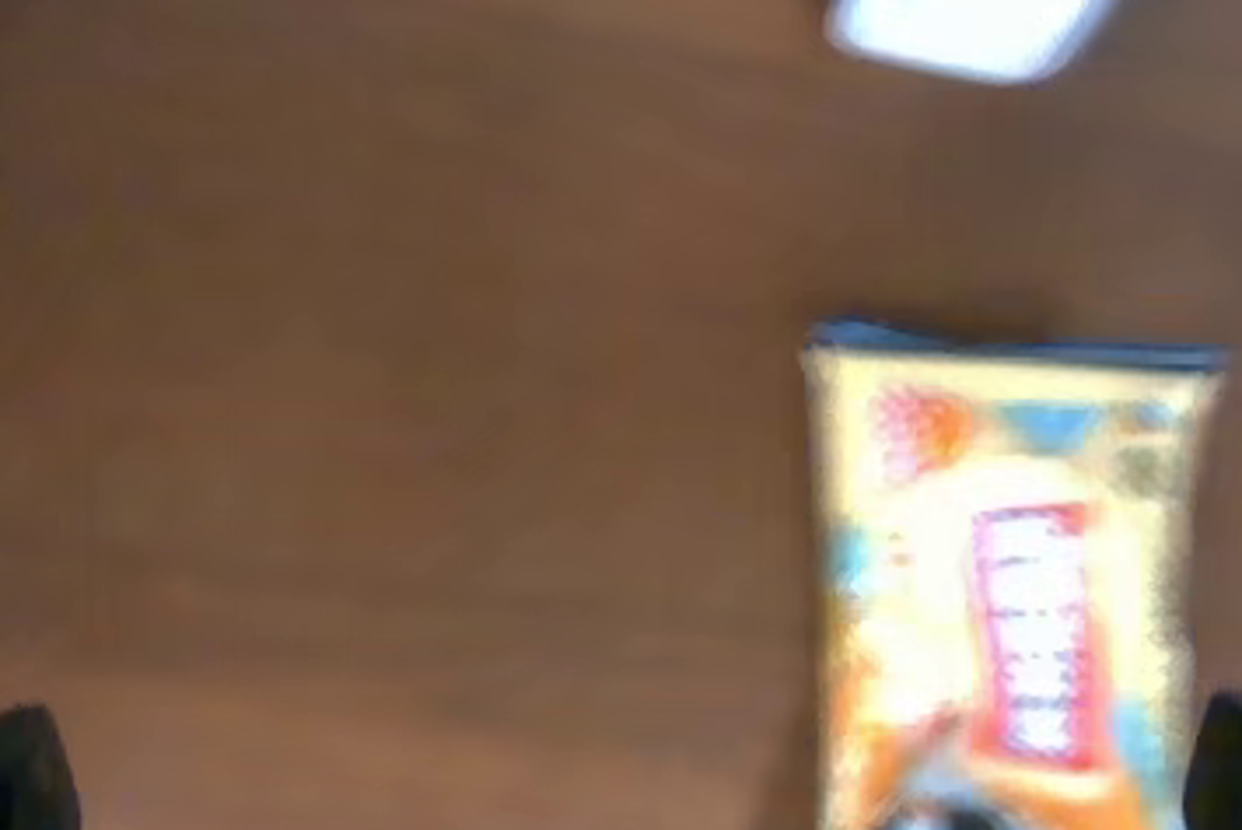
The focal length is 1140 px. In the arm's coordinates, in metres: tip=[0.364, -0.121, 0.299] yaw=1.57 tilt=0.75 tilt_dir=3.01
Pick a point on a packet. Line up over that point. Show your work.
Packet: pixel (1005, 457)
Spot straight below the gripper: (525, 707)
Gap right in the image ≈ 0.168 m
Gap up in the image ≈ 0.087 m
Image right, in the arm's axes = (cos(yaw), sin(yaw)) = (cos(1.57), sin(1.57)) = (0.001, 1.000)
Image up, in the arm's axes = (-sin(yaw), cos(yaw)) = (-1.000, 0.001)
Move = gap right · image right + gap up · image up = 0.168 · (0.001, 1.000) + 0.087 · (-1.000, 0.001) = (-0.087, 0.168) m
Goal = tip + move = (0.364, -0.121) + (-0.087, 0.168) = (0.277, 0.047) m
Distance to move = √((-0.087)² + 0.168²) = 0.189 m
Lined up before moving (within 0.02 m)? 0.189 ≥ 0.02, so no
